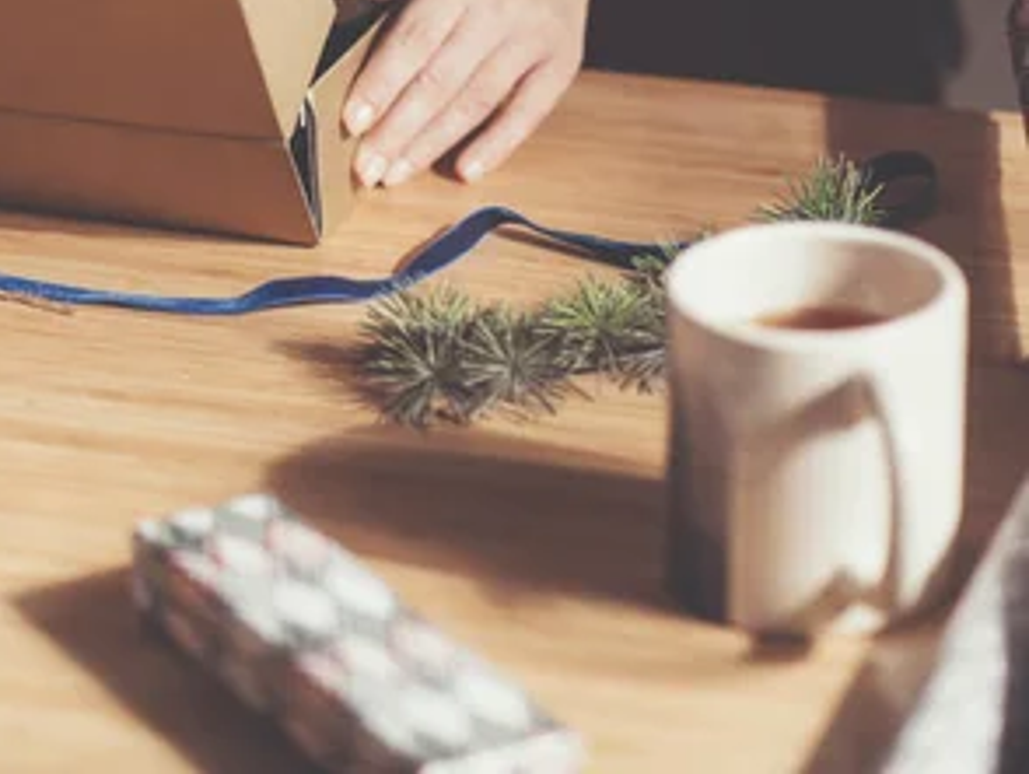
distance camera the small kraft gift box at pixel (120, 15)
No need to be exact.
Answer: 1.3 m
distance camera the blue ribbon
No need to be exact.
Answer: 1.3 m
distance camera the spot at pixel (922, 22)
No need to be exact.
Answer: 1.7 m
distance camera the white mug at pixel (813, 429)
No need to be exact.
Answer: 1.1 m
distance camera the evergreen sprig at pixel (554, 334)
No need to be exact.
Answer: 1.3 m
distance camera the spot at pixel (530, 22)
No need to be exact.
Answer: 1.4 m
